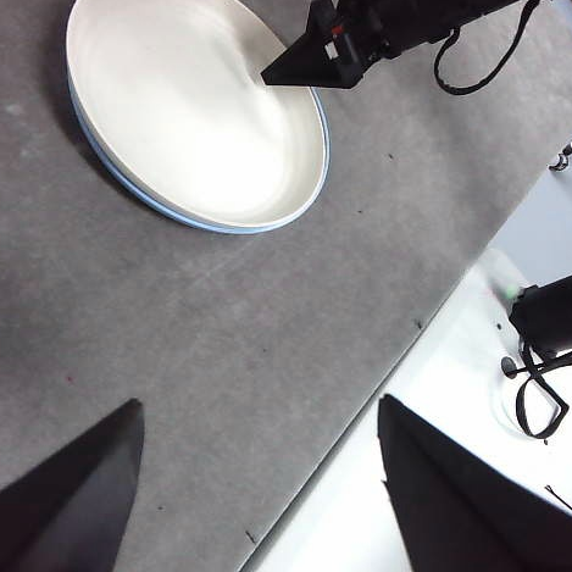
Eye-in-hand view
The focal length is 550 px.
- How far forward until the jaws are level with the white plate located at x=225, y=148? Measure in inches. Leave out the unit.
= 12.5
- right of the claw: the white plate?
= Nope
- Does the robot need to move its hand up or down, as its camera sees things, to point at the white plate?
= up
